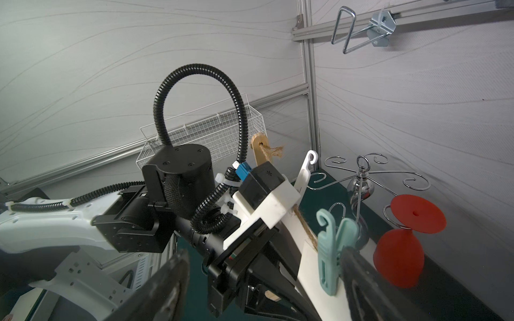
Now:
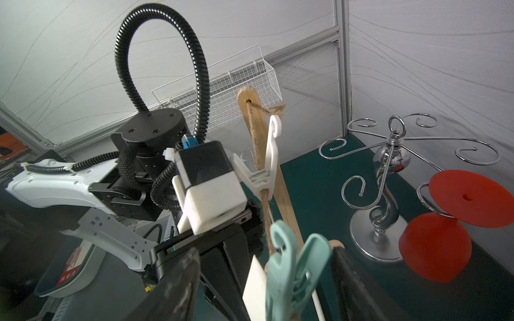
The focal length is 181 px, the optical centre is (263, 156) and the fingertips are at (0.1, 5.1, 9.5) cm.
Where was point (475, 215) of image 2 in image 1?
[422, 225]
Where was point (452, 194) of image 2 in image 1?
[406, 212]
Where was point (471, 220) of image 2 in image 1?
[420, 229]
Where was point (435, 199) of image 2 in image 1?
[396, 216]
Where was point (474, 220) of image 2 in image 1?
[422, 228]
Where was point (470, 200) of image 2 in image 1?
[417, 215]
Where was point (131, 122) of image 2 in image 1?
[160, 155]
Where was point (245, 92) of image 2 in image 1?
[259, 137]
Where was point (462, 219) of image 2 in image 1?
[415, 229]
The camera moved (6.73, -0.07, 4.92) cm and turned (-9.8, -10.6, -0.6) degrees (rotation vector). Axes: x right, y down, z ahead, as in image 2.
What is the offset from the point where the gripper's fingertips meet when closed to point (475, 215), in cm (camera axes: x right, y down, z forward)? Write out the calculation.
Match in image 1: (422, 225)
Lens distortion: small, but non-square pixels can throw off triangulation
Depth ≈ 20.0 cm
Right of the camera ≈ 23.6 cm
Down from the camera ≈ 6.2 cm
Offset = (right, down, depth) − fingertips = (23.6, 6.2, 20.0) − (0.1, 5.1, 9.5) = (23.5, 1.1, 10.5) cm
Is that point where the fingertips would close? no
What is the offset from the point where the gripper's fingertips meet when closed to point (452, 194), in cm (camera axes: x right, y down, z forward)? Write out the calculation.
Match in image 1: (406, 212)
Lens distortion: small, but non-square pixels can throw off triangulation
Depth ≈ 22.0 cm
Right of the camera ≈ 23.0 cm
Down from the camera ≈ 4.4 cm
Offset = (right, down, depth) − fingertips = (23.0, 4.4, 22.0) − (0.1, 5.1, 9.5) = (22.9, -0.7, 12.5) cm
Is that point where the fingertips would close? no
